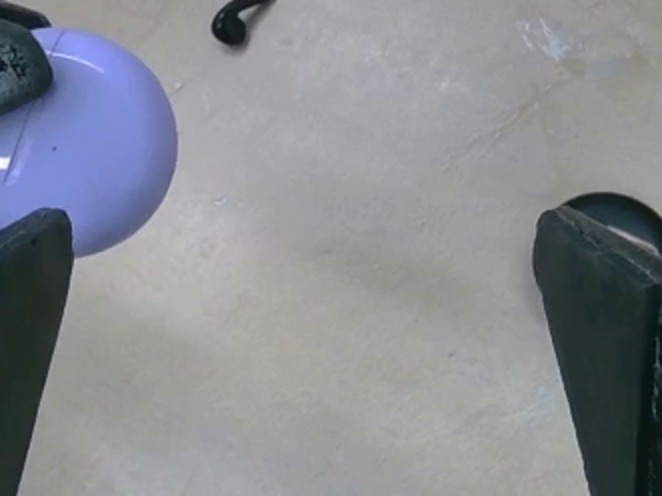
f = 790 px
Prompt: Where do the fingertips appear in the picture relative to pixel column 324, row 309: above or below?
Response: above

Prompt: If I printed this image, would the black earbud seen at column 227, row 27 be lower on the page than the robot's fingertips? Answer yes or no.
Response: no

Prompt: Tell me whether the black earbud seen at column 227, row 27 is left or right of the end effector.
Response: left

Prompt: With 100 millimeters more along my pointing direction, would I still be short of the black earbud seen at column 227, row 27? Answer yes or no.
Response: yes

